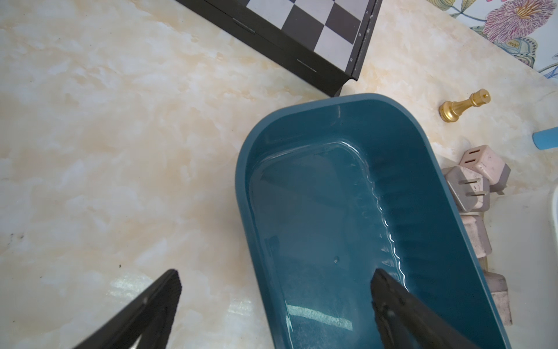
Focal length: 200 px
Query: How much approach distance remains between the fingertips and the teal box @ 332,211 (centimetres)?
Result: 9.3 cm
Query: Which side would I find the teal box @ 332,211 on relative to my fingers, left or right?
Result: right
